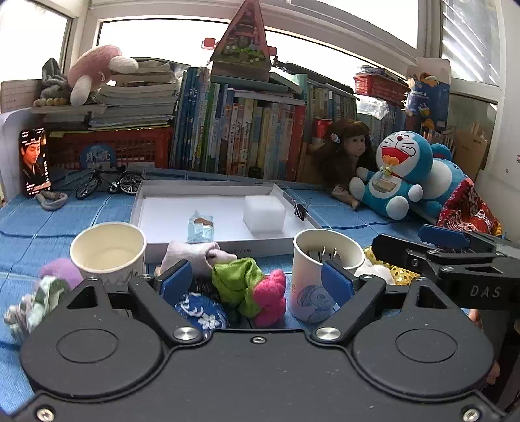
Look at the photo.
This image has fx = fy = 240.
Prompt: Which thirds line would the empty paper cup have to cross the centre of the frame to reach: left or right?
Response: right

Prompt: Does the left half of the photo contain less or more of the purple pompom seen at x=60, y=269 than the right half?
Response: more

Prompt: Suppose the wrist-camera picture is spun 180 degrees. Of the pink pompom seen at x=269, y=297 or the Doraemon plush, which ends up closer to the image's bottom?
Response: the Doraemon plush

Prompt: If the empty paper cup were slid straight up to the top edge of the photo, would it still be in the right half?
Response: no

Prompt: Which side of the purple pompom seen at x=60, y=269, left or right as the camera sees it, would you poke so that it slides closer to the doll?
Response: left

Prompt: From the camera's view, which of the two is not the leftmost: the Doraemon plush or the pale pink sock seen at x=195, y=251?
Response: the Doraemon plush

